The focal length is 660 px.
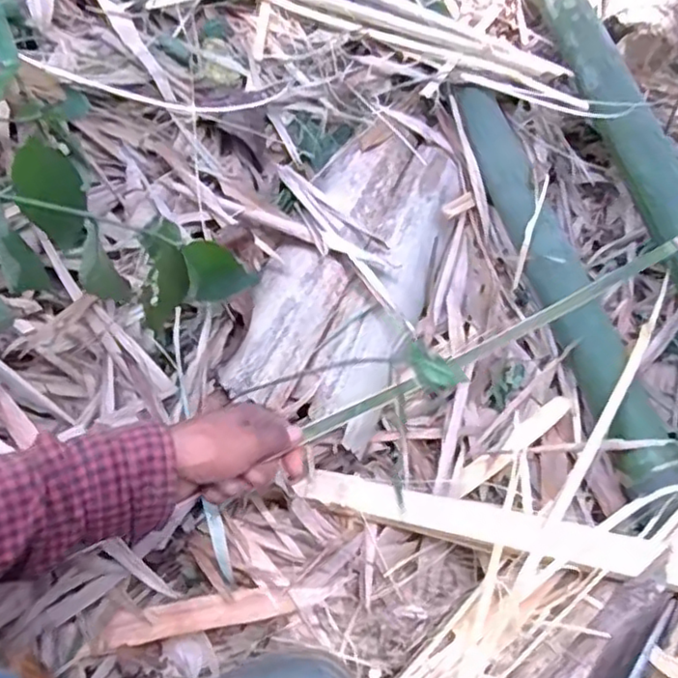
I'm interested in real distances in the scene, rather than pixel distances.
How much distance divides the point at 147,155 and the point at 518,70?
0.46m

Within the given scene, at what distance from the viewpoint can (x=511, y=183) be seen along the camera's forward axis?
2.512ft

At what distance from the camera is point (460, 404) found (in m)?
0.67

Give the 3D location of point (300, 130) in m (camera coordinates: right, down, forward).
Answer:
(-0.047, -0.254, 0.806)

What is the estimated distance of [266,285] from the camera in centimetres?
67.9

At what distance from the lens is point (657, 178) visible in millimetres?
718

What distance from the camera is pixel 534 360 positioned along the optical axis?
697mm

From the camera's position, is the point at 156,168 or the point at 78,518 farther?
the point at 156,168

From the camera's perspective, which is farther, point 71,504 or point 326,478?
point 326,478

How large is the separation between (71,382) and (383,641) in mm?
344

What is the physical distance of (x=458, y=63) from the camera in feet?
2.71

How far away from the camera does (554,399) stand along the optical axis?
0.68m

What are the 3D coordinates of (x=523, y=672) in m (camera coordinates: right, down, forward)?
(0.139, 0.251, 0.498)

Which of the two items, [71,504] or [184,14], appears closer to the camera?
[71,504]

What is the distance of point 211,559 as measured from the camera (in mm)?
530

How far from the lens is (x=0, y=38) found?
510 millimetres

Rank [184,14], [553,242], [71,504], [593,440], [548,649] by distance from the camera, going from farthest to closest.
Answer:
1. [184,14]
2. [553,242]
3. [593,440]
4. [548,649]
5. [71,504]

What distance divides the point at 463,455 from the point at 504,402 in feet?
0.24

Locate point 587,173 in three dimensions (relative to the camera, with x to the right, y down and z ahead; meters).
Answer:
(0.303, -0.202, 0.805)

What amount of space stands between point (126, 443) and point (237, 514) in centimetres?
20.0

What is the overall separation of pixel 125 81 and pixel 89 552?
0.54m

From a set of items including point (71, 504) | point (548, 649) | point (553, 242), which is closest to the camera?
point (71, 504)

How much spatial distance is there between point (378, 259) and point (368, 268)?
1.7 centimetres
